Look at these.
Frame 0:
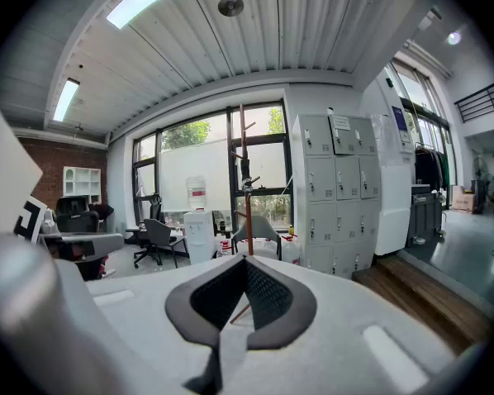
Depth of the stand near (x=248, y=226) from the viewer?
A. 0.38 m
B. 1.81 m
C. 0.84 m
C

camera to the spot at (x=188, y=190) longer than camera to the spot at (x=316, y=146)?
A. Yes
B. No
A

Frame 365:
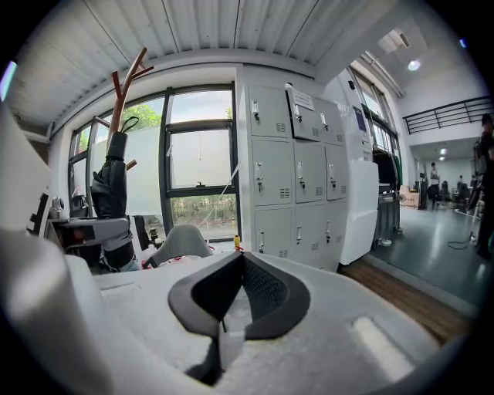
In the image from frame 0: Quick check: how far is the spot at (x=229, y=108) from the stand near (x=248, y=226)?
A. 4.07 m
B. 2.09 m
B

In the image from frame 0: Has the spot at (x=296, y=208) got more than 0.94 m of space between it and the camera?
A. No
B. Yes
B

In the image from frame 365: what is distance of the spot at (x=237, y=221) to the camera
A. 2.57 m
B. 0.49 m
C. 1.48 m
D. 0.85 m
C

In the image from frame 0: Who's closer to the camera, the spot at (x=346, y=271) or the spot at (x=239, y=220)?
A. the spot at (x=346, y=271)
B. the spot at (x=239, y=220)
A

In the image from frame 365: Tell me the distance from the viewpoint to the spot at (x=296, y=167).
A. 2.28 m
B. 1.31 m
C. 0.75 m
C

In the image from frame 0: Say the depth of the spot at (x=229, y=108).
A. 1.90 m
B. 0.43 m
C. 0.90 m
A

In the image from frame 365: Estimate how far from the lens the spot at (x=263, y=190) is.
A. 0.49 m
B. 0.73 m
B

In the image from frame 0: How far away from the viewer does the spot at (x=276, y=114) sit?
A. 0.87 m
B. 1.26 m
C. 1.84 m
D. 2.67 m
C

